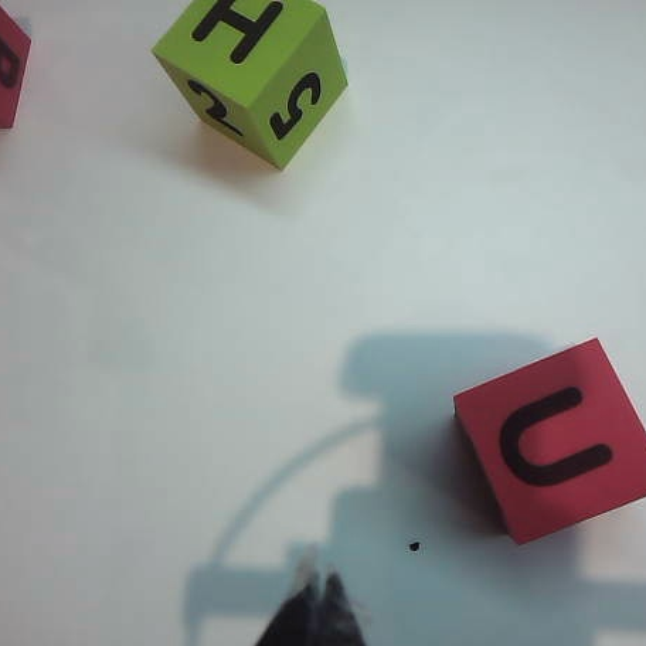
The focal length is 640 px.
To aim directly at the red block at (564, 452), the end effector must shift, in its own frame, down.
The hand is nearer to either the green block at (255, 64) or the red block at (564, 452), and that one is the red block.
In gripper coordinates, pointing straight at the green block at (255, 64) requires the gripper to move up.
